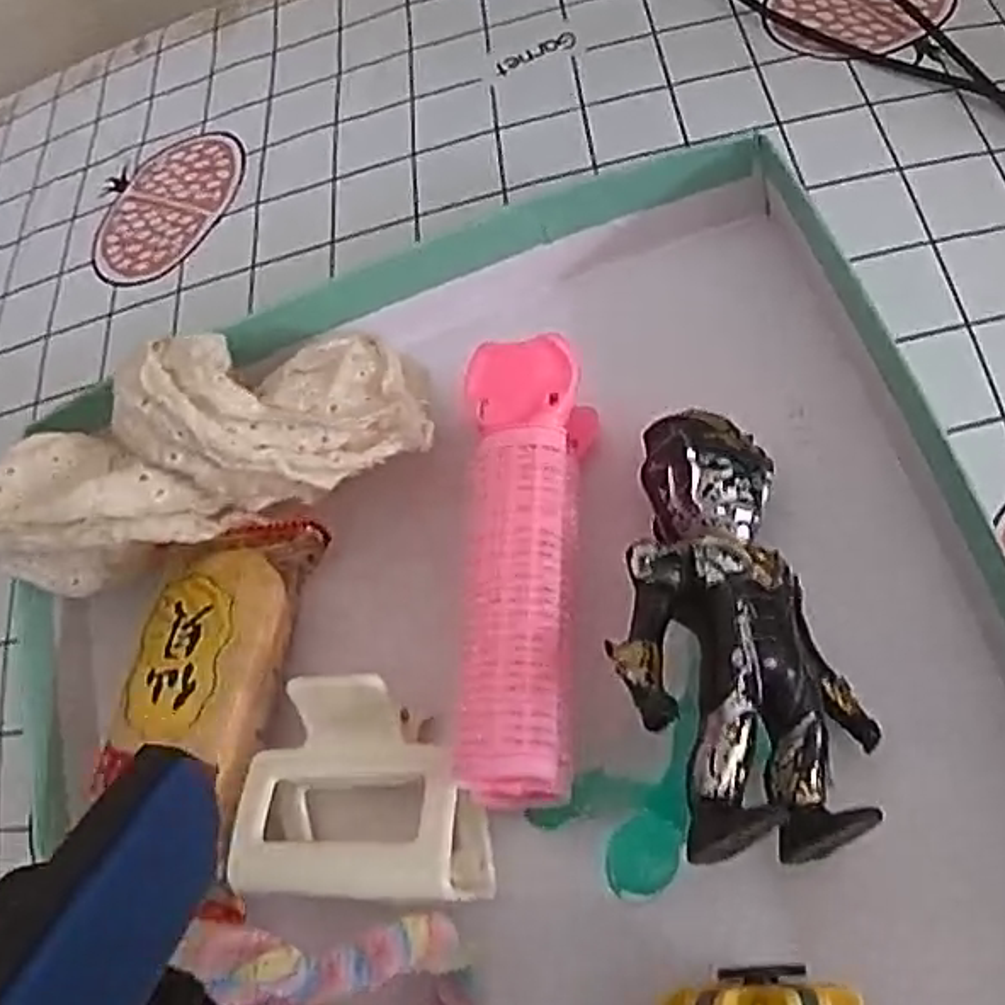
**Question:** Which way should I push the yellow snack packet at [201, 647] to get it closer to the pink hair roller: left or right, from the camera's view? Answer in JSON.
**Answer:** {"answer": "right"}

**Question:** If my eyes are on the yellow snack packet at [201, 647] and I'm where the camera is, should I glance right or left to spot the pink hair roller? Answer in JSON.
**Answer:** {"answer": "right"}

